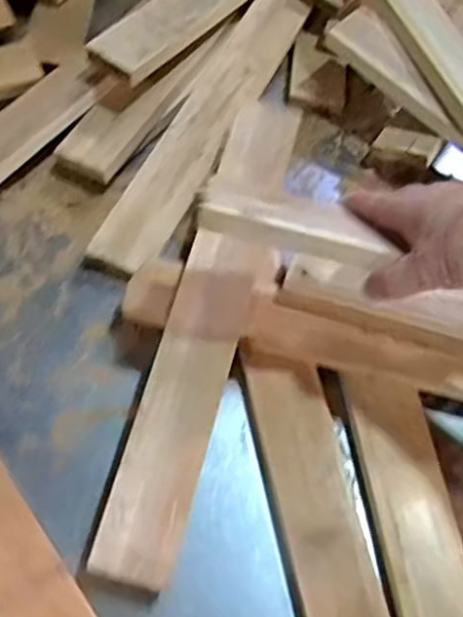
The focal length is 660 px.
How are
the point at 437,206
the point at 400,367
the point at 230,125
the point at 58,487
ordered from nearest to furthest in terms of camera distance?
the point at 437,206 < the point at 58,487 < the point at 400,367 < the point at 230,125

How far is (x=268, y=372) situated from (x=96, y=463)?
0.188 meters

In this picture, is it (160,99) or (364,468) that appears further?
(160,99)

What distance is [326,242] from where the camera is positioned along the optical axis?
1.730ft

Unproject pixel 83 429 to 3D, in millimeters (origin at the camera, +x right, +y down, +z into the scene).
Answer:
(-142, 116, 618)

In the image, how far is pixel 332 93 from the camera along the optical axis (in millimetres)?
897

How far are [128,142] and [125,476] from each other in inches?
16.40

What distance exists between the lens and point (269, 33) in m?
0.900

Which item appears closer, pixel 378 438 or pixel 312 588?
pixel 312 588

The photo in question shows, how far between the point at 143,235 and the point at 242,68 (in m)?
0.290

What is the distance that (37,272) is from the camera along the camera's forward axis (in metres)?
0.707

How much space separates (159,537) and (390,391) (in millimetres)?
263

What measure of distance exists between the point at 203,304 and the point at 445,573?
32.6 cm

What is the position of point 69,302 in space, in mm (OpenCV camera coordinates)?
(-170, -5, 691)

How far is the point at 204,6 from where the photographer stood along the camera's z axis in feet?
2.741

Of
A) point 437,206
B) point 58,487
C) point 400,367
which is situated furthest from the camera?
point 400,367

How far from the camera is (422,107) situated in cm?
79.9

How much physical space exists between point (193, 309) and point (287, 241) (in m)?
0.139

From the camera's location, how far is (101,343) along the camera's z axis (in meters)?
0.664

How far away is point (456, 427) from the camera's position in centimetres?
65.5

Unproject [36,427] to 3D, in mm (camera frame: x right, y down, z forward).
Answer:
(-184, 113, 610)

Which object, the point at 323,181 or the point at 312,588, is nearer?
the point at 312,588

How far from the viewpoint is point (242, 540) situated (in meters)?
0.569
